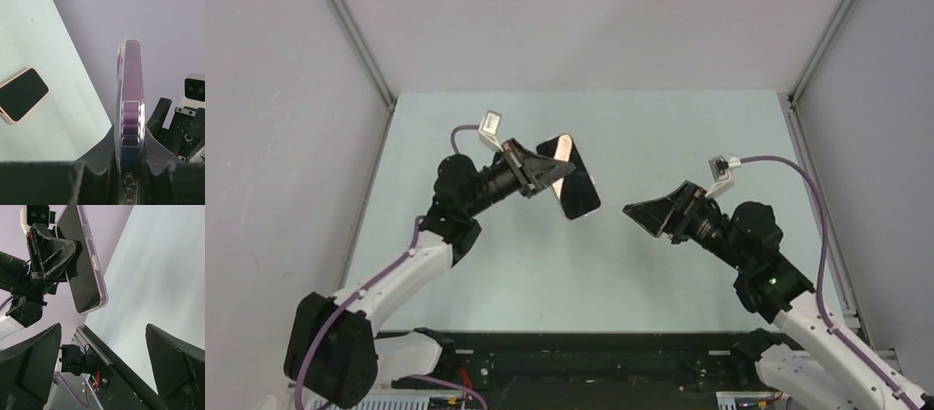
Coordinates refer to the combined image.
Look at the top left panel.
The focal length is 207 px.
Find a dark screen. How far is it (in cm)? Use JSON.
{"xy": [18, 94], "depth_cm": 42.6}
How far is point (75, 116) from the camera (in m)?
0.601
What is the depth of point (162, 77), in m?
0.788
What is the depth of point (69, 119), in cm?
57.0
